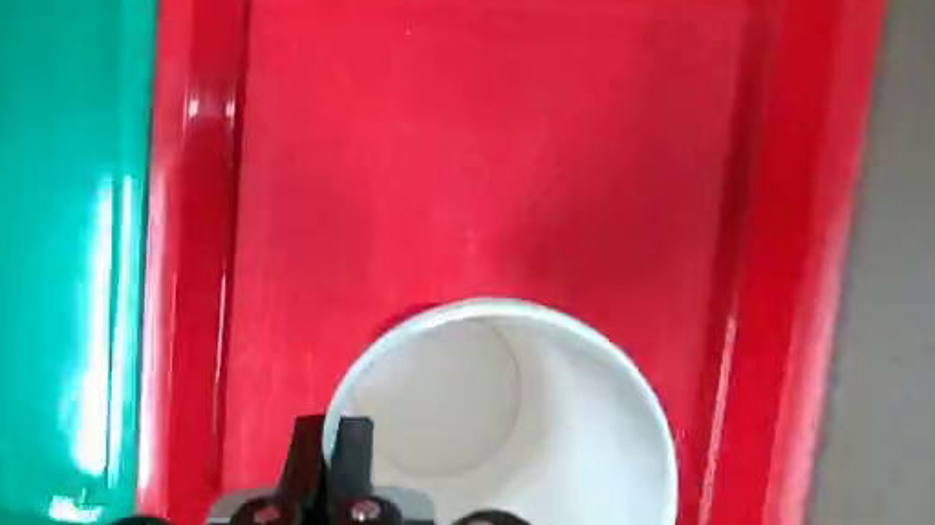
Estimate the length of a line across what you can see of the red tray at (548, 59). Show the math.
True span ≈ 26.1 cm
Edge pixels: (155, 142), (847, 241)
Apparent span = √((847 − 155)² + (241 − 142)²) = 699 px
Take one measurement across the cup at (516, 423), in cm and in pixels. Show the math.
True span ≈ 7.1 cm
Edge pixels: (346, 374), (676, 470)
Apparent span = √((676 − 346)² + (470 − 374)²) = 344 px
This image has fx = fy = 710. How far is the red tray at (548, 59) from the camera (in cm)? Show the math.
Distance from the camera = focal length × true span ÷ apparent span = 710 × 26.1 ÷ 699 = 26.5 cm
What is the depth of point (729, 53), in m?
0.278
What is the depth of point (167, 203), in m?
0.280
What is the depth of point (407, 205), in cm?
29.9
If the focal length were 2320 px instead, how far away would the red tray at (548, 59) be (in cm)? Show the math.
Distance from the camera = focal length × true span ÷ apparent span = 2320 × 26.1 ÷ 699 = 86.6 cm
